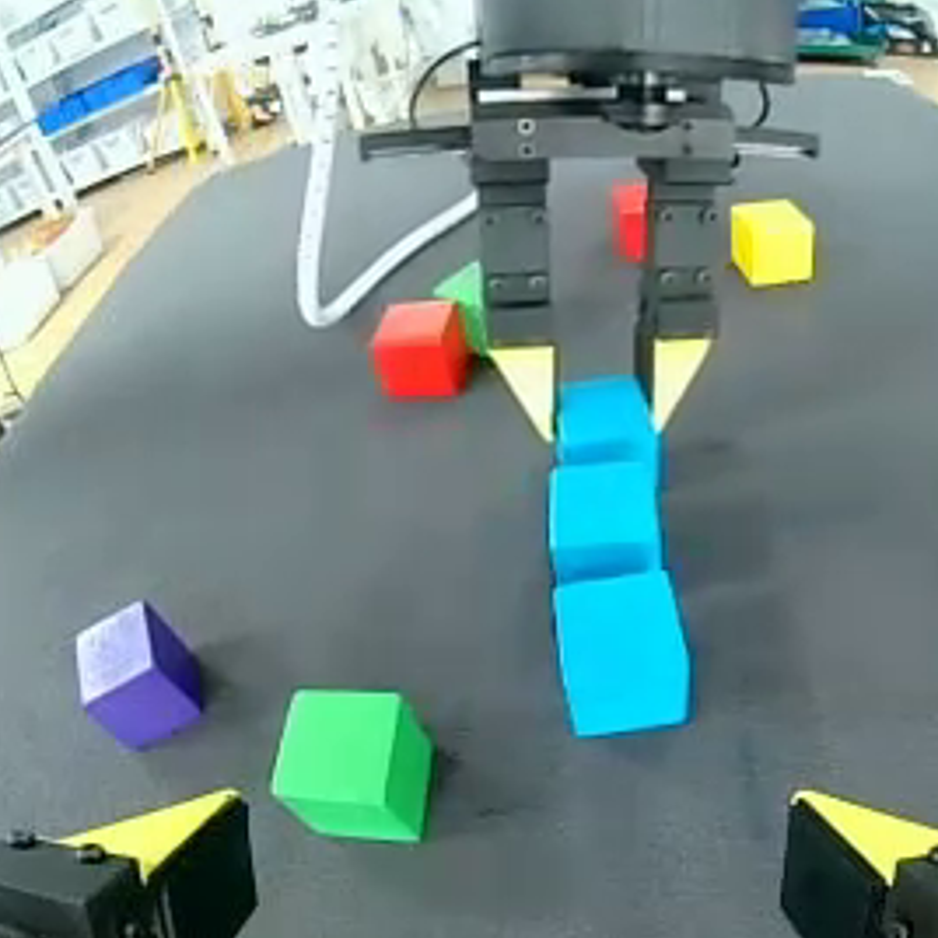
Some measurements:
**Question:** If this photo were flipped left to right, which half would the blue cube at column 628, row 666 appear in, left or right?
Options: left | right
**Answer:** left

**Question:** Suppose the photo is turned upside down. Does the red cube at column 418, row 344 end up nearer the bottom than the blue cube at column 628, row 666?
Options: yes | no
**Answer:** yes

**Question:** If my eyes are on the blue cube at column 628, row 666 and I'm where the camera is, should I glance right or left to spot the yellow cube at column 775, row 239?
Options: left | right
**Answer:** right

**Question:** Camera's view: is rightward or leftward the way to push the yellow cube at column 775, row 239 so it ends up touching the purple cube at column 138, row 666?
Options: rightward | leftward
**Answer:** leftward

**Question:** From the middle of the image, which direction, left or right, should a sideways sweep go so that it meets the purple cube at column 138, row 666 on its way to the border?
Options: left | right
**Answer:** left

